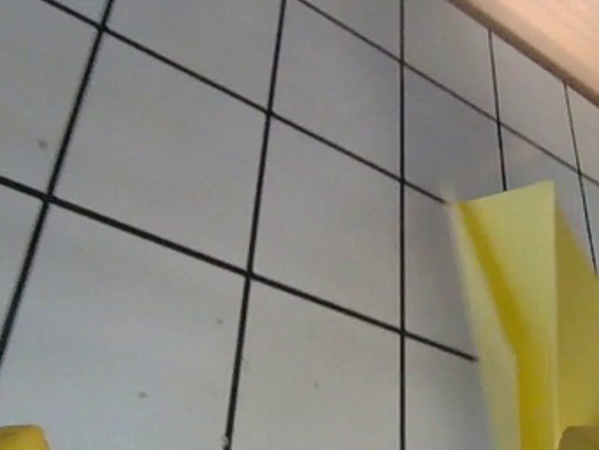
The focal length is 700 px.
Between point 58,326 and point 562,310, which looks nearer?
point 562,310

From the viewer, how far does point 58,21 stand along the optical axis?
0.324 m

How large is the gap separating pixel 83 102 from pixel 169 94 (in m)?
0.047

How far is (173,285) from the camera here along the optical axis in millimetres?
307

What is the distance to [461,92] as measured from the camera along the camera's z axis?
51.5 cm

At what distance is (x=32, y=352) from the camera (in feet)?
0.853

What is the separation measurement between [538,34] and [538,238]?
1.379 feet

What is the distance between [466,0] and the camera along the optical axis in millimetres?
580

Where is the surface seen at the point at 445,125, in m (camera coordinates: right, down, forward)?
(0.102, -0.069, 0.485)

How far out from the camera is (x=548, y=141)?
1.860 ft

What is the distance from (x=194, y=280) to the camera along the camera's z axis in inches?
12.40

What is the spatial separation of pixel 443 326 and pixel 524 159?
0.627 feet

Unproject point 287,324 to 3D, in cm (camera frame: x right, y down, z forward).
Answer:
(-0.6, 4.8, 33.7)

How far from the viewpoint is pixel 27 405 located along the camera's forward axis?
0.826 feet

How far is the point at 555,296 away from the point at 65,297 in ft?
0.611

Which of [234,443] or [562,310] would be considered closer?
[562,310]

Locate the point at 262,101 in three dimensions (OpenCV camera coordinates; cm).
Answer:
(-2.0, -6.9, 38.5)

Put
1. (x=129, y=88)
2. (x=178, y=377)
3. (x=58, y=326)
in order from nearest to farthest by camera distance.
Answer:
1. (x=58, y=326)
2. (x=178, y=377)
3. (x=129, y=88)

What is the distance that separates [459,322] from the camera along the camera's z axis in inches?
16.26

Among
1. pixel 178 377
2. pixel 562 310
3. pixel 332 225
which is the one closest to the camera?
pixel 562 310

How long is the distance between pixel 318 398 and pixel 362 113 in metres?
0.186

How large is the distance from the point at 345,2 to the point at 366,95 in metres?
0.075

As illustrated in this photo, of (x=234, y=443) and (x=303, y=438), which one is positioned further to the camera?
(x=303, y=438)
